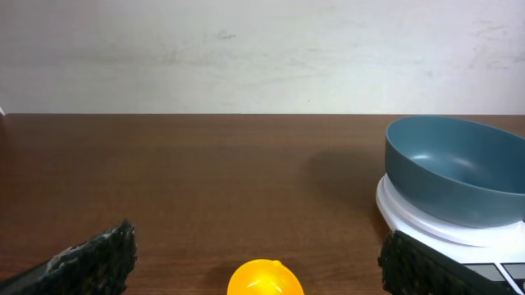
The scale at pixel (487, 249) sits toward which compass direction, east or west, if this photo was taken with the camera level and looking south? west
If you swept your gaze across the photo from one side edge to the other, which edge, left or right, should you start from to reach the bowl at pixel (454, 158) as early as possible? right
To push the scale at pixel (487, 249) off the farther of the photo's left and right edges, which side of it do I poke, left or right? right
